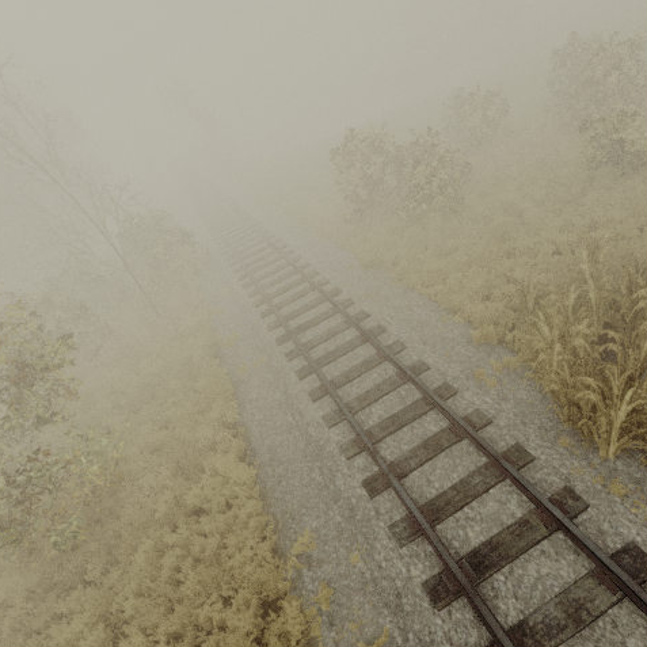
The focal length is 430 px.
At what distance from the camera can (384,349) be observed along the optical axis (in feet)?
32.2

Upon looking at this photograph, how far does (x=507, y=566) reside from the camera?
17.0 feet

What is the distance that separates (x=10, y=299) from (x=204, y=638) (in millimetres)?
14710

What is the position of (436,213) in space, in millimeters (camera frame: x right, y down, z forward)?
(4140, -3915, 15911)

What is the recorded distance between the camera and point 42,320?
56.2 ft

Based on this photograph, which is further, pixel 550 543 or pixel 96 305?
pixel 96 305

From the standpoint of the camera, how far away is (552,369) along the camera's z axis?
23.3 feet

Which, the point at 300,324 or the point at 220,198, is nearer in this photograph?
the point at 300,324

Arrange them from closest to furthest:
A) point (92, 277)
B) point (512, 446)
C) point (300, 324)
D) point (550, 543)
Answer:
point (550, 543), point (512, 446), point (300, 324), point (92, 277)

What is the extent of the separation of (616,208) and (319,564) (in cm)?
1234

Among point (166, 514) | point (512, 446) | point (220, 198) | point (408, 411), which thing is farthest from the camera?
point (220, 198)

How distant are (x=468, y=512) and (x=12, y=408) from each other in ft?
27.4

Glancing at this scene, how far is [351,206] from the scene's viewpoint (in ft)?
69.5

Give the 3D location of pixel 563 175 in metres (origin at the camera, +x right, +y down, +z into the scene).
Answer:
(8.27, -5.02, 14.78)

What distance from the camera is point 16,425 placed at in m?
8.69

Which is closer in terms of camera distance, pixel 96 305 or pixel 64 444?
pixel 64 444

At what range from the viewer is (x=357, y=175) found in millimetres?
17978

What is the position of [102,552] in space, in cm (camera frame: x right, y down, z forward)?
(-455, 478, 899)
